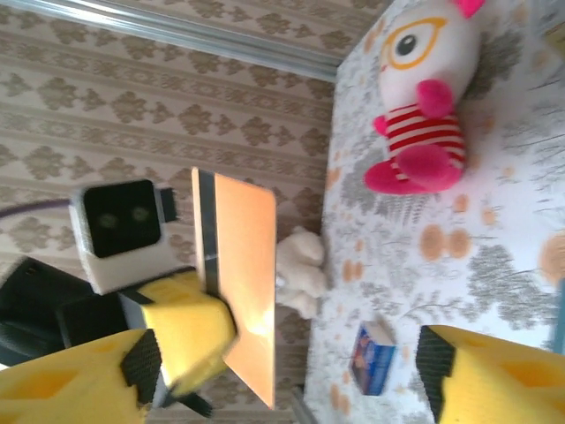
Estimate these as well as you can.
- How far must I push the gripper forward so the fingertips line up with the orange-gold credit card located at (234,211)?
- Around 4.1 centimetres.
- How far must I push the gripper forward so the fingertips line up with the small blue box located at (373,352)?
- Around 23.1 centimetres.
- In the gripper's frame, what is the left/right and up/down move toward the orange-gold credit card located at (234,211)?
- 1.9 centimetres left and 2.0 centimetres up.
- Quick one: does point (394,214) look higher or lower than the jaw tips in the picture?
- Higher.
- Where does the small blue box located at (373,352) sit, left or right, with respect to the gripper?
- Right.
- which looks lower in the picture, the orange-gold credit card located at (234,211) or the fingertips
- The fingertips.
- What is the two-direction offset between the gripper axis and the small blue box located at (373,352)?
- 10.7 centimetres right and 25.6 centimetres down.
